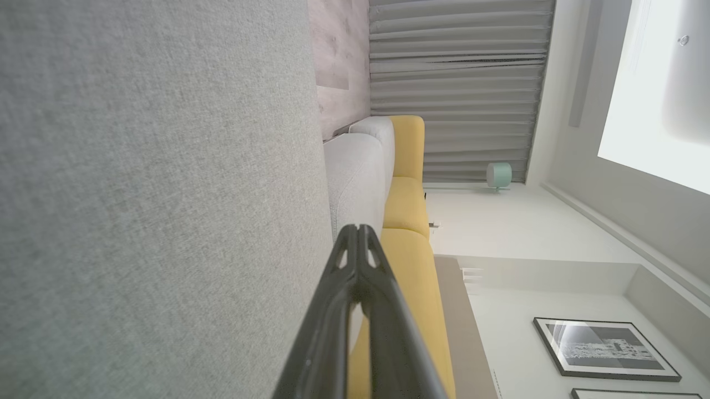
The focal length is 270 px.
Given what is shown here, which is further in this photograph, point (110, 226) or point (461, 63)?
point (461, 63)

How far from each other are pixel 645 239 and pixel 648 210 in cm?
22.8

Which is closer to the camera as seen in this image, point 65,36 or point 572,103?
point 65,36

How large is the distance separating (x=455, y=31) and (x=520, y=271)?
2.719 meters

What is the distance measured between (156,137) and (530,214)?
3.130 meters

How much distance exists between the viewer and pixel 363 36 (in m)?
2.759

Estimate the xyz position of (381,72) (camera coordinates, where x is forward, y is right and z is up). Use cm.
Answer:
(331.9, 33.0, 170.6)

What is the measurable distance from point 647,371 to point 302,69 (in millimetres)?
2182

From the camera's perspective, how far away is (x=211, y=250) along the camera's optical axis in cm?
15.0

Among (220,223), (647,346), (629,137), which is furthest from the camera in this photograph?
(629,137)

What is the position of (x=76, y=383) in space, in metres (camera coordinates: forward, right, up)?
(0.089, -0.098, -0.061)

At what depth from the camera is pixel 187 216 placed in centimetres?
13.3

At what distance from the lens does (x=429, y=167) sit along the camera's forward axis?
3.678 metres

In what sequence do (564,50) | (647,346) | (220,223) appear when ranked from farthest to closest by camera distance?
(564,50)
(647,346)
(220,223)

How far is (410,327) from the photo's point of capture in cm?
6.3

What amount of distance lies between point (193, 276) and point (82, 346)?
5.2cm

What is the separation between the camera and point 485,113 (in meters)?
3.315

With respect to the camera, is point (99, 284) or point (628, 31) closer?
point (99, 284)

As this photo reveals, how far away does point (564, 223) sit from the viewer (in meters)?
2.446

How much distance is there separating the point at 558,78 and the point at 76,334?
4.094 meters

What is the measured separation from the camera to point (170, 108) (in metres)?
0.122

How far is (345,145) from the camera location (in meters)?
1.163

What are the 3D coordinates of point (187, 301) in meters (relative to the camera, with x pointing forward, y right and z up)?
(0.135, -0.085, -0.046)
